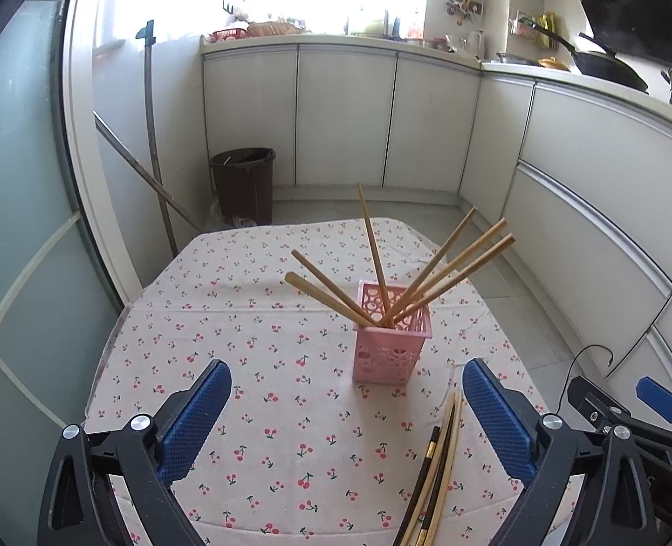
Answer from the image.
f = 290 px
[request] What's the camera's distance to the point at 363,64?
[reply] 94.4 cm
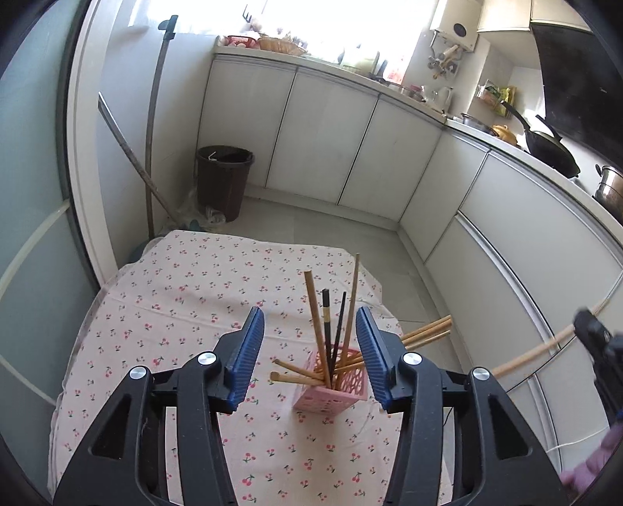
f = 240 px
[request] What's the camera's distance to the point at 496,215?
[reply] 68.8 cm
